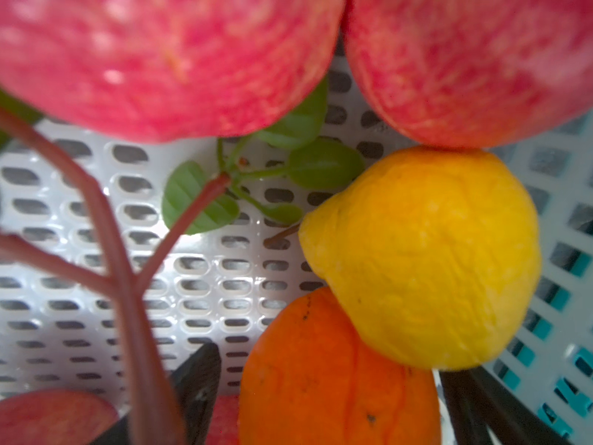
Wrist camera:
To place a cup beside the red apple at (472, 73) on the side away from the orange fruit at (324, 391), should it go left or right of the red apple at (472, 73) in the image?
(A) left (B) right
(B) right
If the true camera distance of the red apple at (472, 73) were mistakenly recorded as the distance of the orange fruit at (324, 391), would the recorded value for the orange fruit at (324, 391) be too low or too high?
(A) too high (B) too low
(B) too low
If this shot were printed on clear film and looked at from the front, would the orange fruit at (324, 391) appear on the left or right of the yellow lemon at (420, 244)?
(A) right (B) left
(B) left
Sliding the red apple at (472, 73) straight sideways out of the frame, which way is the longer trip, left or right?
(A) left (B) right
(A) left
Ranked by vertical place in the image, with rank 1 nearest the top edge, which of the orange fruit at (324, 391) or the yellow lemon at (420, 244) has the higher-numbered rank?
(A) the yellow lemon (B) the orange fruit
(B) the orange fruit
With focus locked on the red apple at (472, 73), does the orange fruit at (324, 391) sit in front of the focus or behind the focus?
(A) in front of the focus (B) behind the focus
(B) behind the focus
